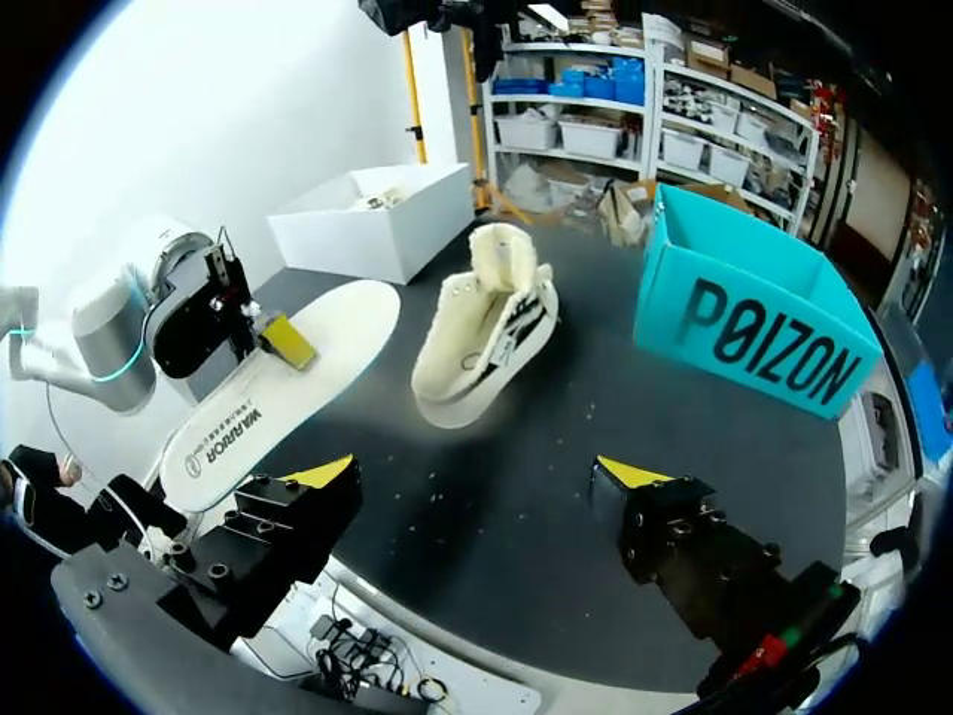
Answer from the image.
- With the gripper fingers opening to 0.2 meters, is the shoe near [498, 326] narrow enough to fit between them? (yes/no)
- Yes.
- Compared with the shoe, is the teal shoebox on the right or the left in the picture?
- Right.
